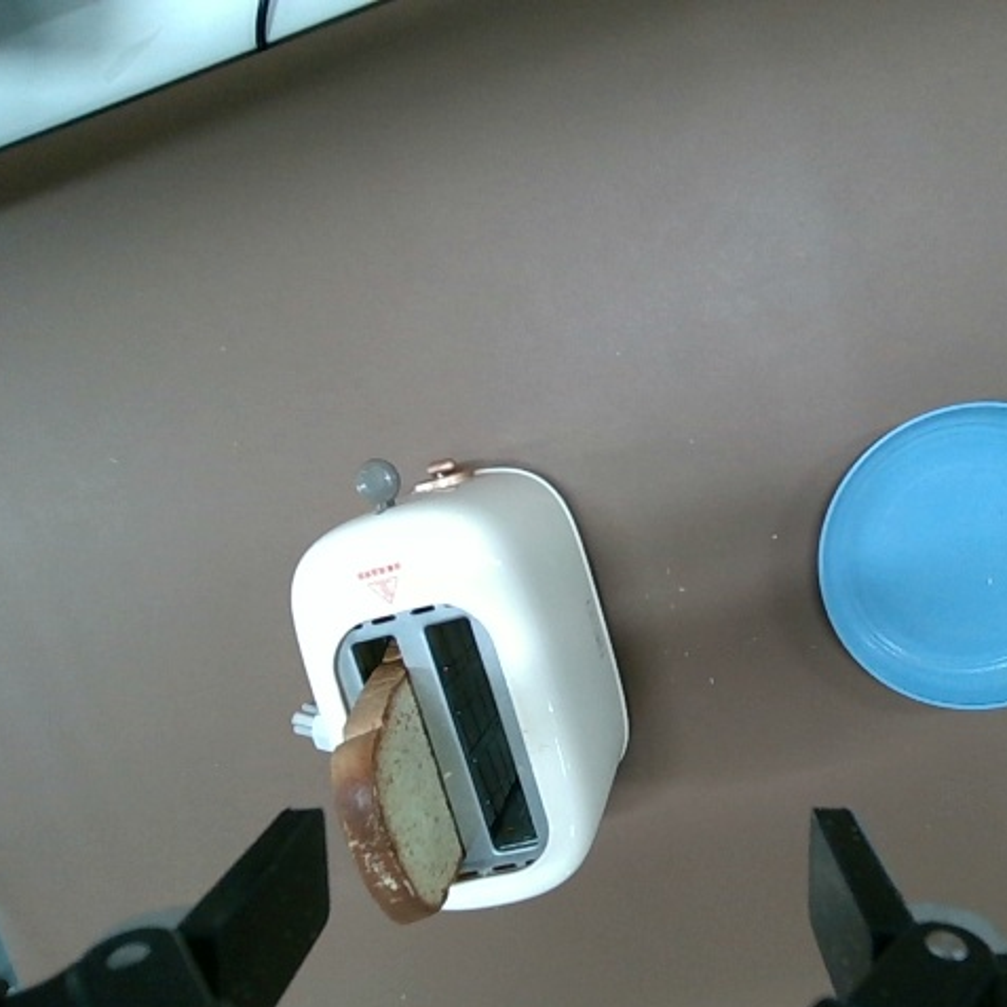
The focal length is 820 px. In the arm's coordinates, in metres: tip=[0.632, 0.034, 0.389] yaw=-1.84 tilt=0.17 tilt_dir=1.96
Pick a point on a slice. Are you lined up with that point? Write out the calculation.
Slice: pixel (393, 807)
Spot straight below the gripper: (686, 496)
Error right in the picture ≈ -0.121 m
Error up in the picture ≈ -0.107 m
Picture right, in the arm's axes = (cos(yaw), sin(yaw)) = (cos(-1.84), sin(-1.84)) = (-0.266, -0.964)
Picture up, in the arm's axes = (-sin(yaw), cos(yaw)) = (0.964, -0.266)
Move = error right · picture right + error up · picture up = -0.121 · (-0.266, -0.964) + (-0.107) · (0.964, -0.266) = (-0.071, 0.145) m
Target = tip + move = (0.632, 0.034) + (-0.071, 0.145) = (0.561, 0.179) m
Length of the move = √((-0.071)² + 0.145²) = 0.161 m
Lined up (within 0.02 m)? 0.161 ≥ 0.02, so no
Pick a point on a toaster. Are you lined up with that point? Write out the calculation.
Toaster: pixel (469, 571)
Spot straight below the gripper: (686, 496)
Error right in the picture ≈ -0.100 m
Error up in the picture ≈ -0.011 m
Picture right, in the arm's axes = (cos(yaw), sin(yaw)) = (cos(-1.84), sin(-1.84)) = (-0.266, -0.964)
Picture up, in the arm's axes = (-sin(yaw), cos(yaw)) = (0.964, -0.266)
Move = error right · picture right + error up · picture up = -0.100 · (-0.266, -0.964) + (-0.011) · (0.964, -0.266) = (0.016, 0.099) m
Target = tip + move = (0.632, 0.034) + (0.016, 0.099) = (0.648, 0.133) m
Length of the move = √(0.016² + 0.099²) = 0.100 m
Lined up (within 0.02 m)? 0.100 ≥ 0.02, so no
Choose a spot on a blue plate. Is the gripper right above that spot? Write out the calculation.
Blue plate: pixel (980, 549)
Spot straight below the gripper: (686, 496)
Error right in the picture ≈ 0.192 m
Error up in the picture ≈ -0.034 m
Picture right, in the arm's axes = (cos(yaw), sin(yaw)) = (cos(-1.84), sin(-1.84)) = (-0.266, -0.964)
Picture up, in the arm's axes = (-sin(yaw), cos(yaw)) = (0.964, -0.266)
Move = error right · picture right + error up · picture up = 0.192 · (-0.266, -0.964) + (-0.034) · (0.964, -0.266) = (-0.084, -0.176) m
Target = tip + move = (0.632, 0.034) + (-0.084, -0.176) = (0.548, -0.142) m
Length of the move = √((-0.084)² + (-0.176)²) = 0.195 m
Lined up (within 0.02 m)? 0.195 ≥ 0.02, so no
